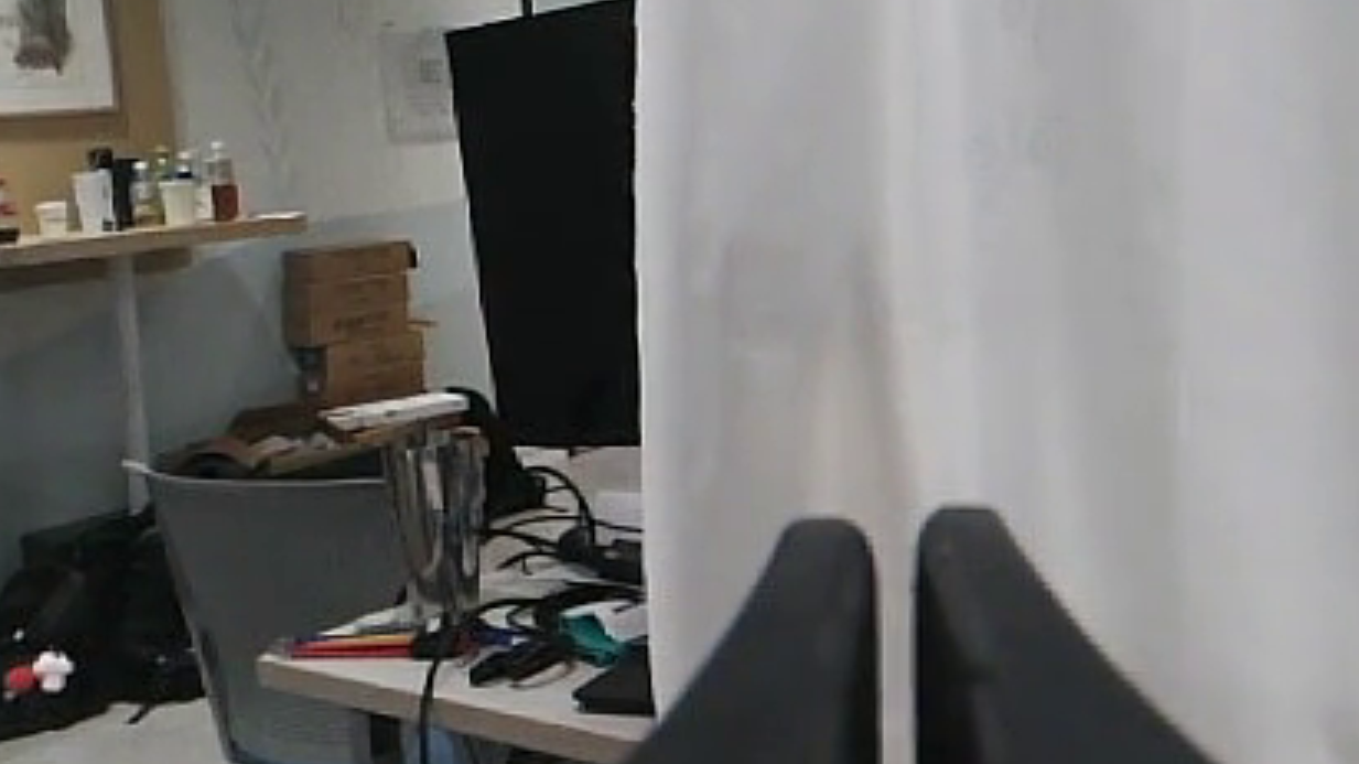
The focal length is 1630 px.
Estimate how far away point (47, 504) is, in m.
5.021
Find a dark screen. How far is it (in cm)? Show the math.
Location: (550, 216)
Edges: (540, 16), (547, 445)
Apparent span = √((547 - 540)² + (445 - 16)²) = 429 px
True span ≈ 40.1 cm
Depth = focal length × true span / apparent span = 1630 × 40.1 / 429 = 152.4 cm
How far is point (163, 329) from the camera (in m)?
5.315
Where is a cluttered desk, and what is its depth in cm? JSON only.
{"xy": [451, 666], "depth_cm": 146.6}
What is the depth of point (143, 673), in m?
4.509
